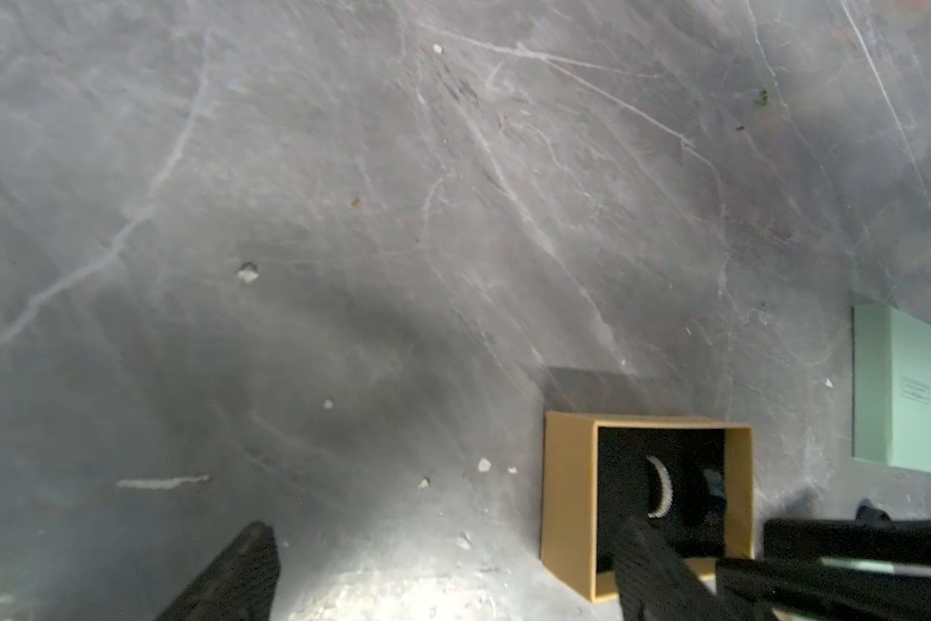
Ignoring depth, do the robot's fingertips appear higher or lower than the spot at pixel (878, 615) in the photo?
Higher.
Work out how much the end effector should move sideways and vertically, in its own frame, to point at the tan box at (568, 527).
0.035 m to the right, 0.039 m down.
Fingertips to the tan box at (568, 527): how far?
~0.062 m.
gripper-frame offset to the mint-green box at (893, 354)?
0.232 m to the right, 0.050 m down, 0.136 m forward.
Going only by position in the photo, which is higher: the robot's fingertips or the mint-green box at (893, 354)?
The mint-green box at (893, 354).
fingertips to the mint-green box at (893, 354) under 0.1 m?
No.
